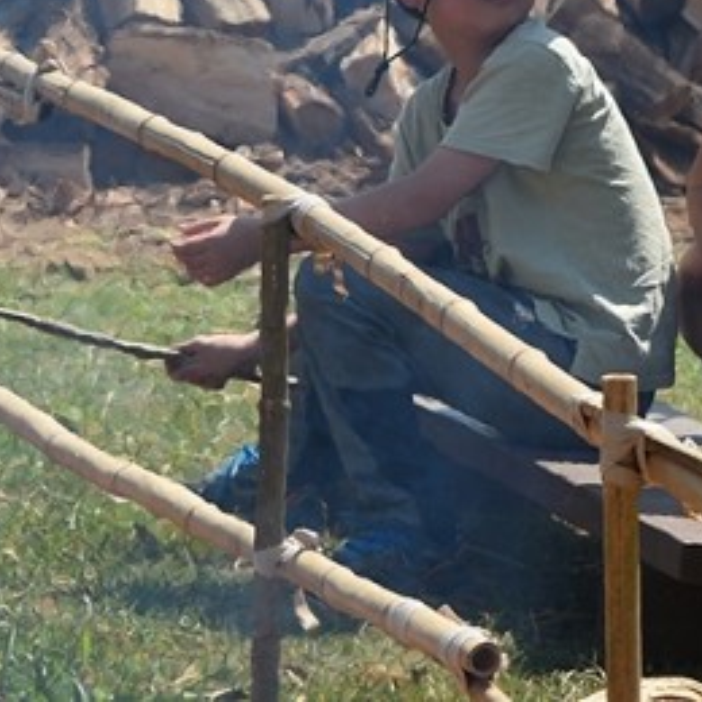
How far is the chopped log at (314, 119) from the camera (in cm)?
1632.6
